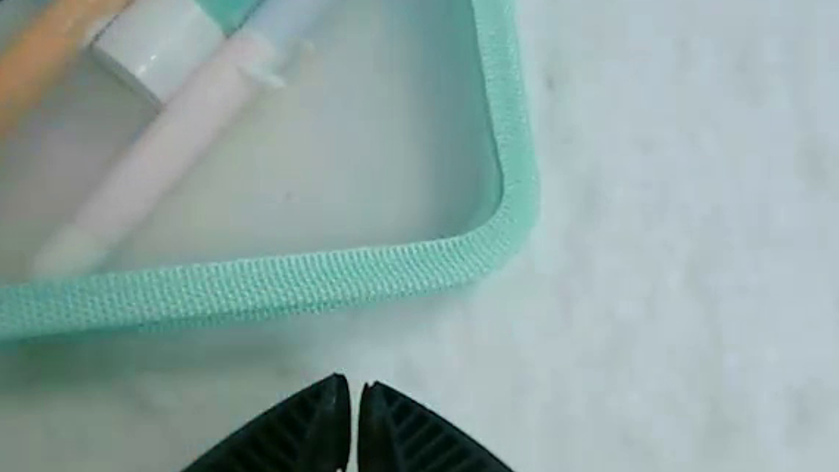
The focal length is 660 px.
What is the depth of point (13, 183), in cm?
15.5
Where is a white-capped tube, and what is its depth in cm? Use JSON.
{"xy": [159, 49], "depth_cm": 14.8}
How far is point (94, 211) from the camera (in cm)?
15.0
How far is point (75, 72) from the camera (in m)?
0.158
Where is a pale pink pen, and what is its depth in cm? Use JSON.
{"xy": [159, 149], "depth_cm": 15.0}
